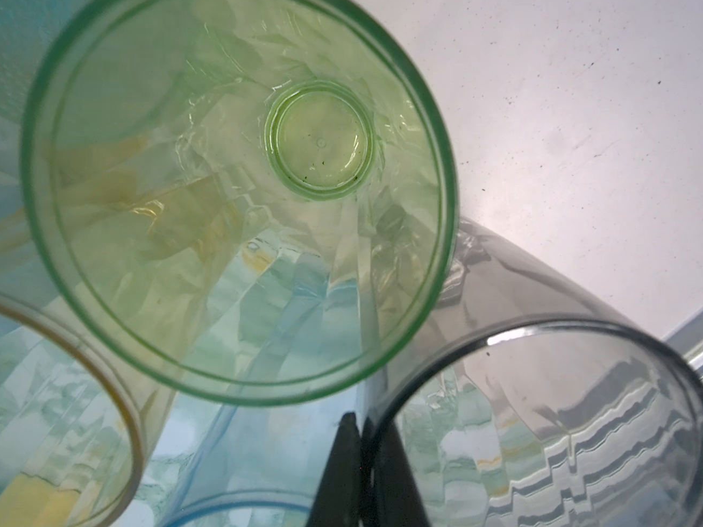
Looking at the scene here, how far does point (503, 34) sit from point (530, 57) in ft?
0.059

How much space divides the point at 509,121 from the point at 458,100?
0.030 m

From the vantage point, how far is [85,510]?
116 millimetres

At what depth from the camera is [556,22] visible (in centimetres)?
16.9

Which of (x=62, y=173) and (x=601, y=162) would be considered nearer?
(x=62, y=173)

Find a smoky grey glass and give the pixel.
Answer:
(547, 444)

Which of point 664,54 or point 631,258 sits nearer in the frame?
point 664,54

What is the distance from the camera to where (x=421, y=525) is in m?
0.063

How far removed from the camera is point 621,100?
0.183m

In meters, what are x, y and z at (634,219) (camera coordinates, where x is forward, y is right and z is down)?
(0.208, 0.169, -0.025)

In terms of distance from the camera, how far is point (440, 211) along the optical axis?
0.229 ft

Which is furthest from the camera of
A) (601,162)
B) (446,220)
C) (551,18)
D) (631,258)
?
(631,258)

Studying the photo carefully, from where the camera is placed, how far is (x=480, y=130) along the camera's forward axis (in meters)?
0.192

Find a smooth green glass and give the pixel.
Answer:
(239,176)

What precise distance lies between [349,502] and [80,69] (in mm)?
84

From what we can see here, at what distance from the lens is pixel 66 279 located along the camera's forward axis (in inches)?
3.00

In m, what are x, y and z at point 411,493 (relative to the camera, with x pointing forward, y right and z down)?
(0.070, 0.011, 0.039)

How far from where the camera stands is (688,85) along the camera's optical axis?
0.178 metres

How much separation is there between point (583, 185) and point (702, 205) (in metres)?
0.073
